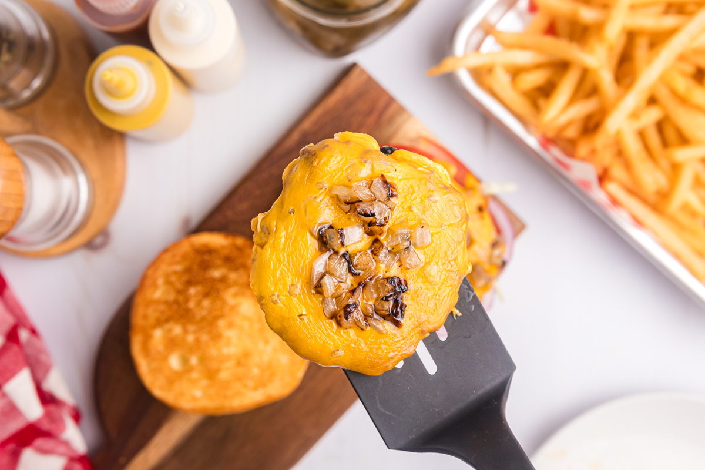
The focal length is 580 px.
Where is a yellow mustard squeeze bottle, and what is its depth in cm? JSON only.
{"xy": [137, 94], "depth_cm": 29.0}
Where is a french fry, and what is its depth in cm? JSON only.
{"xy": [493, 60], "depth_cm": 32.8}
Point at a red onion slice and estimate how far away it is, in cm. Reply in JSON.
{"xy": [503, 226], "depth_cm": 35.4}
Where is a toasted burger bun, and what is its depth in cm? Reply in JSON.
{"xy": [208, 331], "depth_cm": 32.4}
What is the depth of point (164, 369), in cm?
32.9
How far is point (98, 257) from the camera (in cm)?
36.2
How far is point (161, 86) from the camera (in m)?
0.305
